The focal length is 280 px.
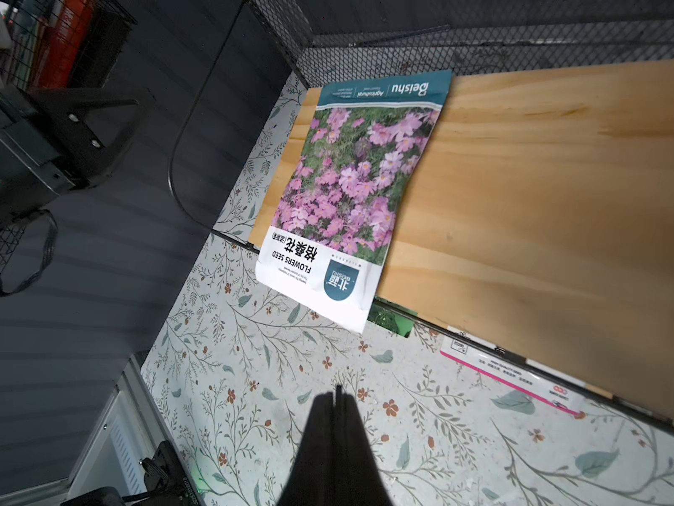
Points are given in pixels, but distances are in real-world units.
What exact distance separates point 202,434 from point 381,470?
0.974 ft

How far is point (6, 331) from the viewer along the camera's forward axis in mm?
442

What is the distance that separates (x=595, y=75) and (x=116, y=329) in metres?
0.744

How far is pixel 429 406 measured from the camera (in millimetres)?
297

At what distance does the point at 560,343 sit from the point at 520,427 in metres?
0.180

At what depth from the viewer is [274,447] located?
0.377m

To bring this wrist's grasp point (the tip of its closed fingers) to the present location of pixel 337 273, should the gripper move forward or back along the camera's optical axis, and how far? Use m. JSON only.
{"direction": "forward", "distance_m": 0.094}

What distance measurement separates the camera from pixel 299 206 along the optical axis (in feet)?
0.733

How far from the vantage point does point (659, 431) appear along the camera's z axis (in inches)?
8.52

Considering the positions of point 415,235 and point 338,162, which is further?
point 338,162

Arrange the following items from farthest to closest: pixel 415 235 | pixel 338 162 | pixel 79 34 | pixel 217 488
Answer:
pixel 217 488
pixel 79 34
pixel 338 162
pixel 415 235

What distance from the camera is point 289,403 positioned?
383mm

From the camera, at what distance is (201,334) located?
0.508 metres

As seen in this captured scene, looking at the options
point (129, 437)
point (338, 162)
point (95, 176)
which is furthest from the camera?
point (129, 437)

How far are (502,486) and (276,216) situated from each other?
295 mm

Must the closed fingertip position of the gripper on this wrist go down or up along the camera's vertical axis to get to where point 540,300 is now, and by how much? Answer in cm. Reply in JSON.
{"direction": "up", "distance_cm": 2.8}

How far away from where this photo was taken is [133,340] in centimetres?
59.5

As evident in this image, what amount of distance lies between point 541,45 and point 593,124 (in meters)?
0.277

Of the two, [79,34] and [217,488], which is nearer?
[79,34]

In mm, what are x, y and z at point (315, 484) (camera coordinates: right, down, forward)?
(-4, 43, 57)

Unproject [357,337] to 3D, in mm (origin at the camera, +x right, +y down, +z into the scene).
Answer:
(25, 98, 359)

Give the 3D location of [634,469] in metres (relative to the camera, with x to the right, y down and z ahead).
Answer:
(0.227, 0.153, 0.218)

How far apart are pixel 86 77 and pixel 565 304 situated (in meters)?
0.462

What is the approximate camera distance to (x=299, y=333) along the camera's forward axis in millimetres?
404

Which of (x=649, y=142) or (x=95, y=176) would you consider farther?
(x=95, y=176)

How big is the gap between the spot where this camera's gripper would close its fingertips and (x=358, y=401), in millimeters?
268

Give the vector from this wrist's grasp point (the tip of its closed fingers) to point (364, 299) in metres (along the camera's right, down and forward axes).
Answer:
(0.016, -0.022, 0.081)
